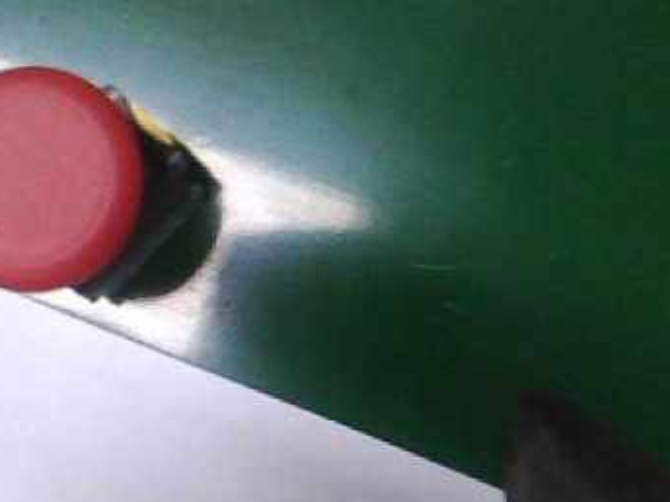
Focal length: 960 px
sideways offset the red button vs gripper

2.9 cm left

Ignoring left-right and up-down, how far ahead of the fingers along the gripper's axis is the red button?

3.9 cm

